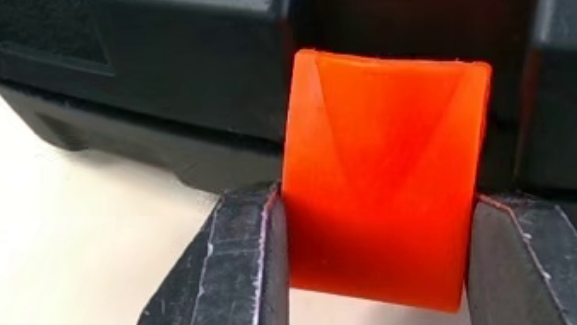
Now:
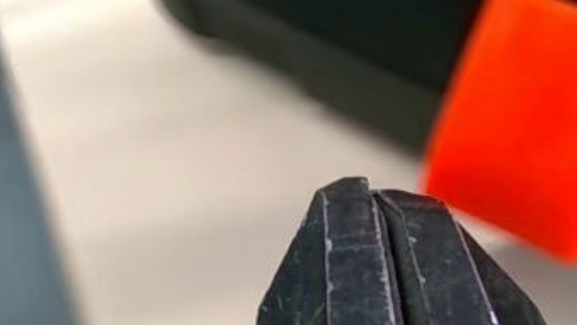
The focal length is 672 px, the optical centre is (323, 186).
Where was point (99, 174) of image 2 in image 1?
out of view
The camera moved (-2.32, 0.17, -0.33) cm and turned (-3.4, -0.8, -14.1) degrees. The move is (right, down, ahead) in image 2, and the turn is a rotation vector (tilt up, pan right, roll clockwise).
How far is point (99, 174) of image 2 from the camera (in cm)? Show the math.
Match in image 1: out of view, so can't triangulate
Estimated depth ≈ 15.0 cm
